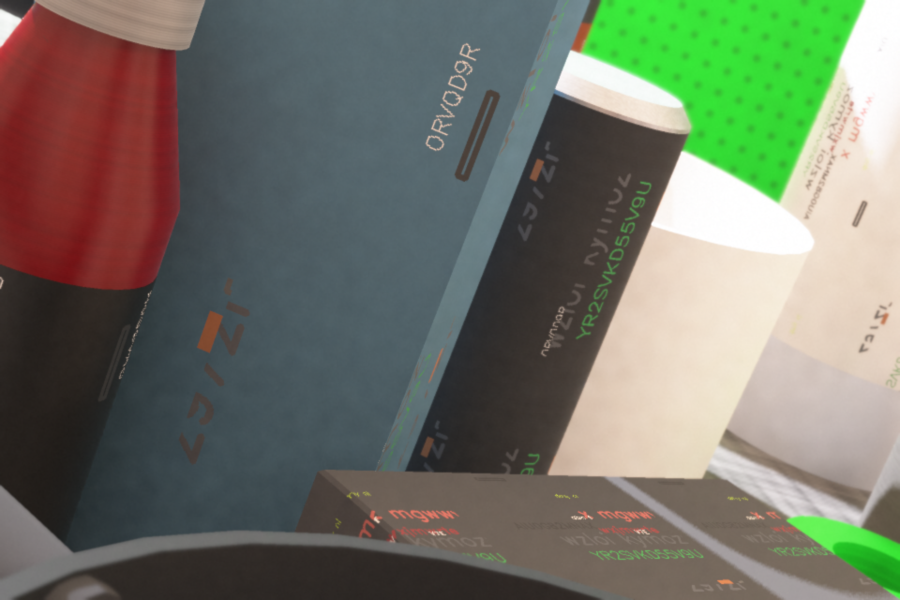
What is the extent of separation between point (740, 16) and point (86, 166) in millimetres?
2634

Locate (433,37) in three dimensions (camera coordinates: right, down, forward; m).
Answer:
(-0.003, -0.049, 0.352)

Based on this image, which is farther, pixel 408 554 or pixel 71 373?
pixel 71 373

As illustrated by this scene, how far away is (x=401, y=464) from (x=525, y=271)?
53mm

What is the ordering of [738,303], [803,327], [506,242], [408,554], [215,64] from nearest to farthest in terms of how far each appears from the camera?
[408,554], [215,64], [506,242], [738,303], [803,327]

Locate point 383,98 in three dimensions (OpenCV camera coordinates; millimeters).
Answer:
(-12, -38, 356)

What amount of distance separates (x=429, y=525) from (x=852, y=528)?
0.28 m

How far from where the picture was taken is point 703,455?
56.8cm

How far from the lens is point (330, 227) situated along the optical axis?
1.191 feet

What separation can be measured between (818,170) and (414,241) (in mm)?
361

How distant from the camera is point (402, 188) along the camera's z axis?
359 millimetres

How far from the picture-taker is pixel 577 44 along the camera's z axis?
0.74 metres

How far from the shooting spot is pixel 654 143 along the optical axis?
431mm

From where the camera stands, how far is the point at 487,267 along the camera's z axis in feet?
1.43

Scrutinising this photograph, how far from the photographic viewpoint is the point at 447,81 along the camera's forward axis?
35.3 centimetres

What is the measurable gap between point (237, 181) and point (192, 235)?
0.57 inches

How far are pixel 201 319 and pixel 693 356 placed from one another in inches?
7.91

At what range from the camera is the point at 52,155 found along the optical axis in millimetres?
324

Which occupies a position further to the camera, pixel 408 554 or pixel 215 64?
pixel 215 64

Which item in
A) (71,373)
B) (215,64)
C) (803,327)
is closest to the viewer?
(71,373)

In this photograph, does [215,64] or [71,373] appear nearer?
[71,373]

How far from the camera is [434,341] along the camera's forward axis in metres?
0.38

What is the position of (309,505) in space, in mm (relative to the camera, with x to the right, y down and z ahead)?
(-26, 38, 347)
